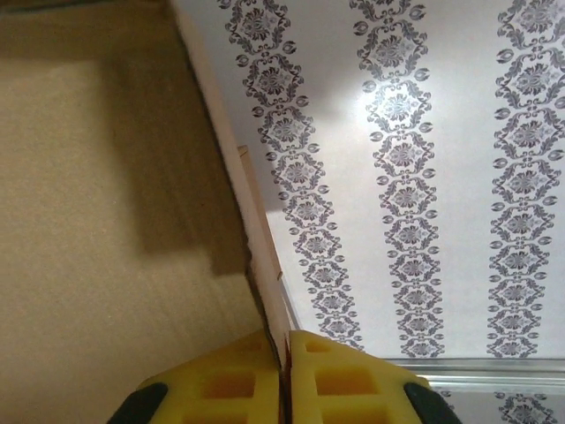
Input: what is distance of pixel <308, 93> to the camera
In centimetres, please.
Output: 40.0
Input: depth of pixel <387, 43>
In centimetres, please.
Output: 35.8
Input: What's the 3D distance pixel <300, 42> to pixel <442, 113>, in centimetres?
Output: 17.5
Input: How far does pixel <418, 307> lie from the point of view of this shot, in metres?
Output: 0.545
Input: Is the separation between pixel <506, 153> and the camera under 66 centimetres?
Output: yes
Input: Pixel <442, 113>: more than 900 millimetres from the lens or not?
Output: no
